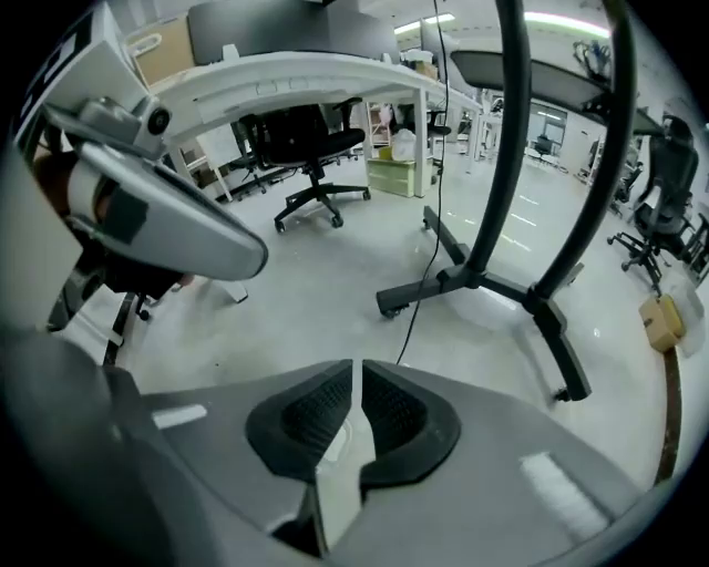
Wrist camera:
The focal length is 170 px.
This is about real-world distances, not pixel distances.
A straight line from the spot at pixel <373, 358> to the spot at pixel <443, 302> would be 27.0 centimetres long.
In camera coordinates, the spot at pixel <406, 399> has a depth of 6.2 centimetres.
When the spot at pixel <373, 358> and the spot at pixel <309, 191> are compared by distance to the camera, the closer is the spot at pixel <373, 358>.
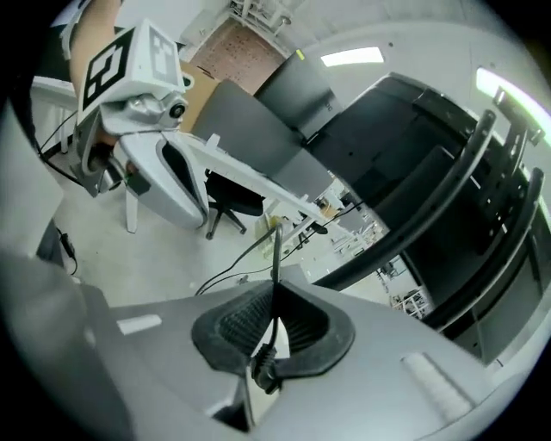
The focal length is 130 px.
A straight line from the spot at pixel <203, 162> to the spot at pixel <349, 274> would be 66.6 centimetres long.
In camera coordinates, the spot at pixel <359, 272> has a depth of 23.3 centimetres.
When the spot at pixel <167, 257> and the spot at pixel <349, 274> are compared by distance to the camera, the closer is the spot at pixel <349, 274>.
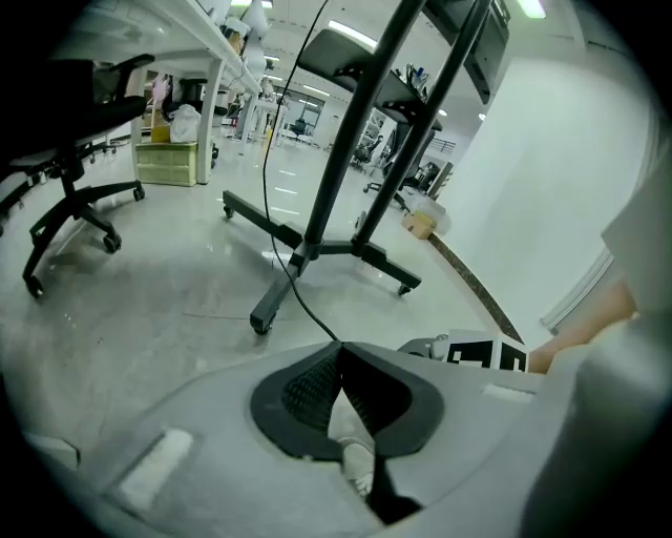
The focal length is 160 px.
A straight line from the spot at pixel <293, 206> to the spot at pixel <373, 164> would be 409.2 centimetres long.
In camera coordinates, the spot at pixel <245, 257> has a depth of 46.7 centimetres.
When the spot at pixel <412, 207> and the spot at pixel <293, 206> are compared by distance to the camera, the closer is the spot at pixel <293, 206>.
